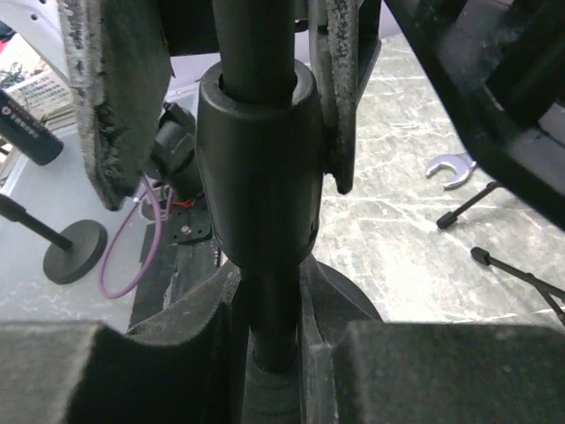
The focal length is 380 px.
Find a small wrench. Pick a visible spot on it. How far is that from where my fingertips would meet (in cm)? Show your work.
Where the fingertips would meet: pixel (274, 258), depth: about 14.9 cm
Small wrench: pixel (448, 164), depth: about 47.0 cm
Ahead = object depth - fingertip depth = 47.0 - 14.9 = 32.1 cm
Right of the fingertips: about 20.2 cm
Down from the fingertips: about -7.5 cm
Straight-line distance = sqrt(ahead^2 + right^2 + down^2) = sqrt(32.1^2 + 20.2^2 + (-7.5)^2) = 38.7 cm
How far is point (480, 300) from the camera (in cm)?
37.5
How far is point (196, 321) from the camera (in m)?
0.078
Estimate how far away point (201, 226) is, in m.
0.542
